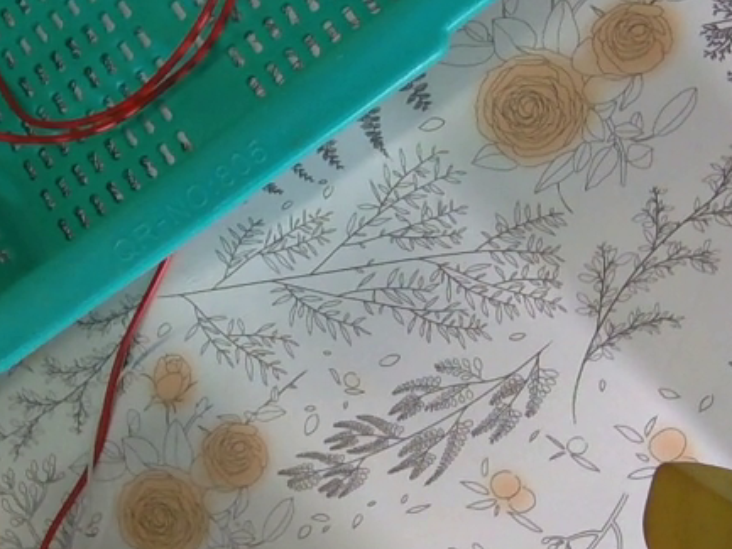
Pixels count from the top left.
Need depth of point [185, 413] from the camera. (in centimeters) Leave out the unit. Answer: 26.4
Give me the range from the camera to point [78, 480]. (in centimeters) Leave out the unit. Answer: 27.0
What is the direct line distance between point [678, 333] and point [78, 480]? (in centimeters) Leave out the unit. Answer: 24.1
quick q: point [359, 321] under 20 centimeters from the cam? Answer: no
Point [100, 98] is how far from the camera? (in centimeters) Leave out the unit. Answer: 26.1
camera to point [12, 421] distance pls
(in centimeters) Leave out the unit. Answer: 27.3
